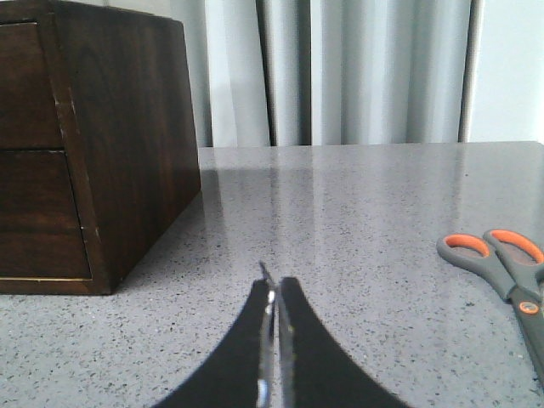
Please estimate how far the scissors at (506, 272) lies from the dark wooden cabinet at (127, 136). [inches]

Around 12.1 inches

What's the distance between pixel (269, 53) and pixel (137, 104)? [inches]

Around 16.1 inches

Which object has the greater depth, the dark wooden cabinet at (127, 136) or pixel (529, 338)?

The dark wooden cabinet at (127, 136)

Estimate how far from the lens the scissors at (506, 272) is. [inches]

Around 12.0 inches

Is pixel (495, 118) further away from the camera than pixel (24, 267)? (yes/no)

Yes

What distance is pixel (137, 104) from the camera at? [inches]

Around 13.9 inches

